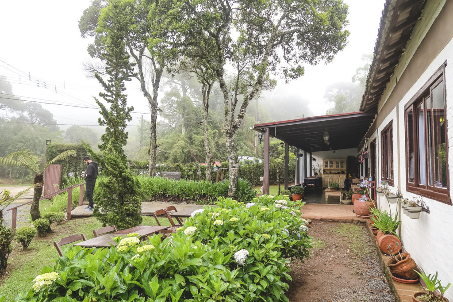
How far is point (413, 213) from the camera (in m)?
2.723
